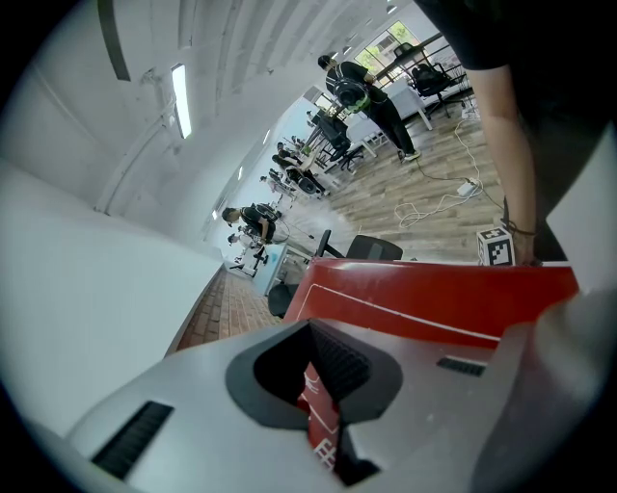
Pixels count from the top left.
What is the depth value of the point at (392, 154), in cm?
Close to 210.7 cm.
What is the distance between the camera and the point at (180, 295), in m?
0.463 m or so.
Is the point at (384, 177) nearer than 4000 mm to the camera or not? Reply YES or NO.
YES
